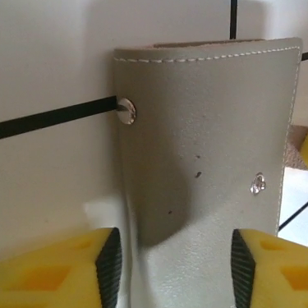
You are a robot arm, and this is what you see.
Prompt: Is the closest approach of the TCP's axis to the card holder at pixel (206, 172) within 4 centimeters?
[1] Yes [2] No
Response: 1

Prompt: How far is the card holder at pixel (206, 172) from where the picture was taken?
[1] 10 centimeters [2] 16 centimeters
Response: 1

